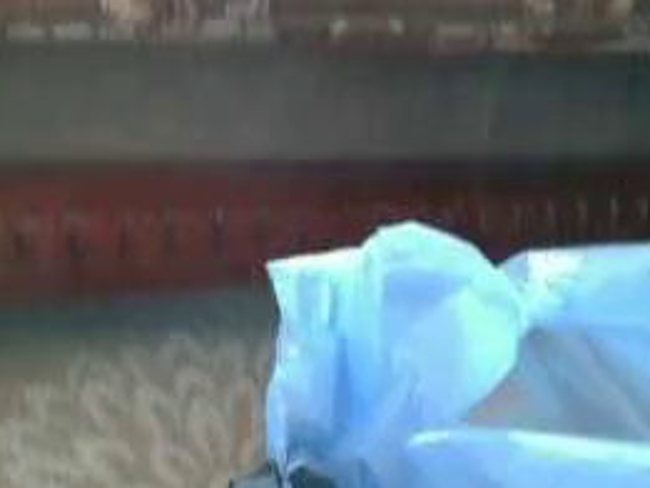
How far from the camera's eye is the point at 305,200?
27.78 inches

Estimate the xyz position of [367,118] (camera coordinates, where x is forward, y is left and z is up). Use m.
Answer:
(0.717, -0.035, 0.083)

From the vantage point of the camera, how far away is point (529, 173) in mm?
808

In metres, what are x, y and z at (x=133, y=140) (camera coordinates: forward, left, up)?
(0.635, 0.154, 0.062)

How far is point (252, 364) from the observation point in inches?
30.34

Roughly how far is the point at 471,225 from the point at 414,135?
0.293 feet

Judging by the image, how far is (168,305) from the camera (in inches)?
32.07

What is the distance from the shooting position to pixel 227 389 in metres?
0.733

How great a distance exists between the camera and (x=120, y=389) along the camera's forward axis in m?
0.703

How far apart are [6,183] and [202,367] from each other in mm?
234

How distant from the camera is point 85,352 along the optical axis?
0.734 metres

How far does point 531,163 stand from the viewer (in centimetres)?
81.0

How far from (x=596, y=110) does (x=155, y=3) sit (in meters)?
0.481

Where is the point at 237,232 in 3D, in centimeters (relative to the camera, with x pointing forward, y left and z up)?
(68.4, 7.5, 0.8)

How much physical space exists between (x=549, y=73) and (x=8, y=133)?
48.6cm

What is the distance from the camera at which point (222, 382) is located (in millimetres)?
740
